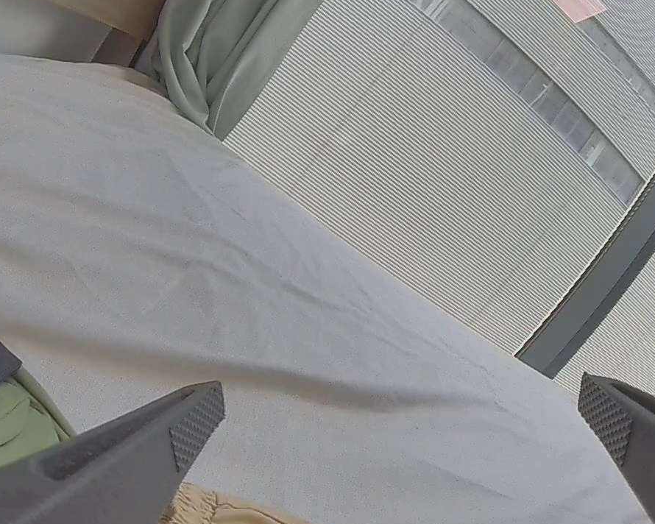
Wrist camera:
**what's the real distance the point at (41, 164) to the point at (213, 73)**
25.0 inches

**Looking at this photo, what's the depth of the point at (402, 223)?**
45.5 inches

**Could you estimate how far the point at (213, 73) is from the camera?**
34.9 inches

